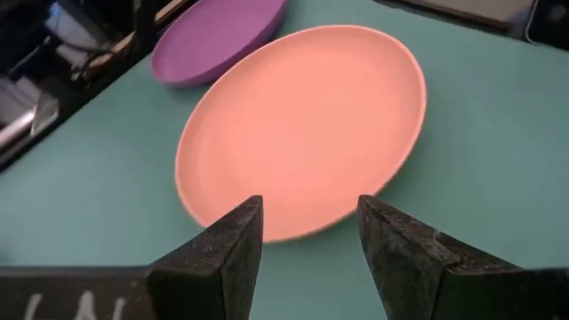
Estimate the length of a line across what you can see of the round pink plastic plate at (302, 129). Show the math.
Actual size ~ 19.5 cm
Edge pixels: (193, 217), (407, 49)
Apparent size = sqrt((407 - 193)**2 + (217 - 49)**2) = 272 px
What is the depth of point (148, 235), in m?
0.248
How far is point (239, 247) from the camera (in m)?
0.073
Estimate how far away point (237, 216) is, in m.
0.087
